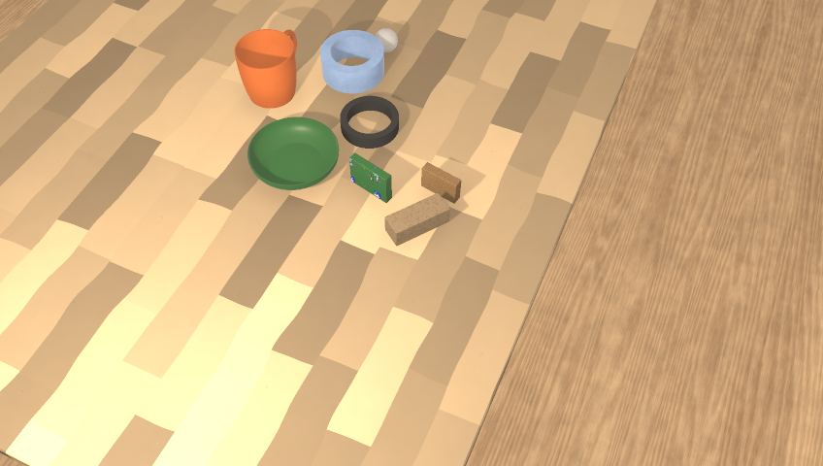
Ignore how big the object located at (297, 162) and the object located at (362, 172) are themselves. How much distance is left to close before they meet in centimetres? 2.5cm.
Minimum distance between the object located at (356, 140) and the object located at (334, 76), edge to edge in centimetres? 3.4cm.
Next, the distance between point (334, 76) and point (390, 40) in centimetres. 13.3cm.
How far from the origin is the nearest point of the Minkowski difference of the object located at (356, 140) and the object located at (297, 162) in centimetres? 2.6cm.
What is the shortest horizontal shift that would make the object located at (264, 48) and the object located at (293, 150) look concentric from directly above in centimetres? 17.7cm.
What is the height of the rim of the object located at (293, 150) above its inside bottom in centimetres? 3.1cm.
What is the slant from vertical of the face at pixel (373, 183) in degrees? 0 deg.
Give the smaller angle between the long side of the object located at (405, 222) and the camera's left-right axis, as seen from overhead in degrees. 30 deg.
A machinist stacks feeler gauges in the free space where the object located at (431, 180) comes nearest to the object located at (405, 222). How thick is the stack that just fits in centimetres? 1.8cm.
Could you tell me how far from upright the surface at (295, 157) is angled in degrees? 90 deg.
